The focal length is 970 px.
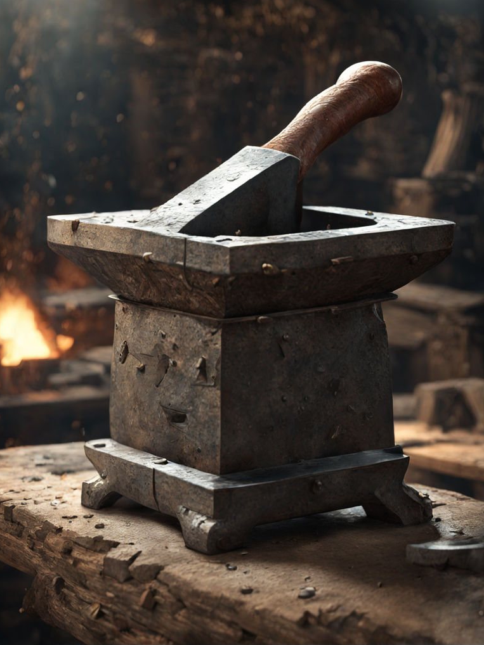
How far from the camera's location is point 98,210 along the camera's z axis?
993 cm

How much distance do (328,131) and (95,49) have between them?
646 centimetres

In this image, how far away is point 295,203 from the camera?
3.58 metres

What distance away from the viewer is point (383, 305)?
9274mm

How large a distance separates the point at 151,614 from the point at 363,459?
0.92m

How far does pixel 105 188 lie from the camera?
978 cm

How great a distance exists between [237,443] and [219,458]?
0.26ft

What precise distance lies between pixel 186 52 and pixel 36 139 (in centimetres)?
182

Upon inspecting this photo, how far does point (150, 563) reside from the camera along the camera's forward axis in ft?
10.4

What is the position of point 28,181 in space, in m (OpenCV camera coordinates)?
(-2.00, -1.32, 9.13)

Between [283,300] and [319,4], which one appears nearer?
[283,300]

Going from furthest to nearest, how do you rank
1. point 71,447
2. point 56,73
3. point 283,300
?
point 56,73 > point 71,447 > point 283,300

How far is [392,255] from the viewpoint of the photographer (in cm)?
334

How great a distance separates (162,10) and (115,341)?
22.6ft

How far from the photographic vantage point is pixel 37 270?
372 inches

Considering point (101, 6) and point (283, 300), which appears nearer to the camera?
point (283, 300)

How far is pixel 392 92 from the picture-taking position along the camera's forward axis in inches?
148

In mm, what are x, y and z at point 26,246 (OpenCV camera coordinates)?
(-2053, -730, 9289)

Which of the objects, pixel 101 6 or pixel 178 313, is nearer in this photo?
pixel 178 313

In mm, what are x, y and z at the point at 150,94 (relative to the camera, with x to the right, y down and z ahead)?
(-927, -2304, 9806)

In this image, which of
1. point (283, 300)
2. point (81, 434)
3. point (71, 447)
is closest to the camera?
point (283, 300)

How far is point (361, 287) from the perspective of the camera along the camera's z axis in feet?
11.2

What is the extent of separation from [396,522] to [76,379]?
4727 millimetres
